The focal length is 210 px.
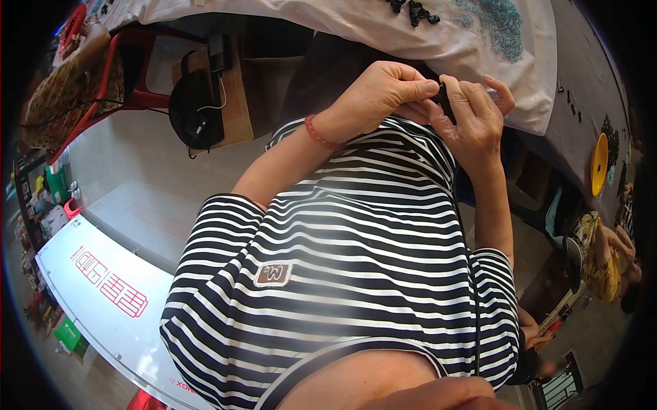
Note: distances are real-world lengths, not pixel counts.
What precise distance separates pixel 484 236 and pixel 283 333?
1.038 feet

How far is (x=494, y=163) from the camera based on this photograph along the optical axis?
7.62 inches

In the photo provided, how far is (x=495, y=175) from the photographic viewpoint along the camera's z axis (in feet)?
0.673

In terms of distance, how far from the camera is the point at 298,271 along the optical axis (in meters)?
0.166

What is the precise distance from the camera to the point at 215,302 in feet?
0.451

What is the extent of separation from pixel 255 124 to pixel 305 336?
0.716 m

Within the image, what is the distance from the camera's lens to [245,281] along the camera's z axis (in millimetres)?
158

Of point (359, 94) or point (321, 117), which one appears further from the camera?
point (321, 117)

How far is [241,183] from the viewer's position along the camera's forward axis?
292 mm

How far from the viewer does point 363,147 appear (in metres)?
0.273

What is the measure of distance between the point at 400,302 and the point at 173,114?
82.9cm

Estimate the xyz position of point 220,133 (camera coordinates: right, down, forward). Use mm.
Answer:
(-333, -246, 580)

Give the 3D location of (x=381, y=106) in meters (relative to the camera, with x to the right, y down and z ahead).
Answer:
(0.058, -0.110, 0.196)

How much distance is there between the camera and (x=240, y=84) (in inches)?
20.01

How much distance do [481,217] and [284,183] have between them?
297 mm

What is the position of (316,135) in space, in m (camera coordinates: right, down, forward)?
(-0.010, -0.086, 0.229)

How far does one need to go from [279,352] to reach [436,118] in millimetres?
276

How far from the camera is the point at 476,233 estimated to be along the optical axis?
0.961 feet

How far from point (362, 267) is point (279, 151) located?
0.174 meters
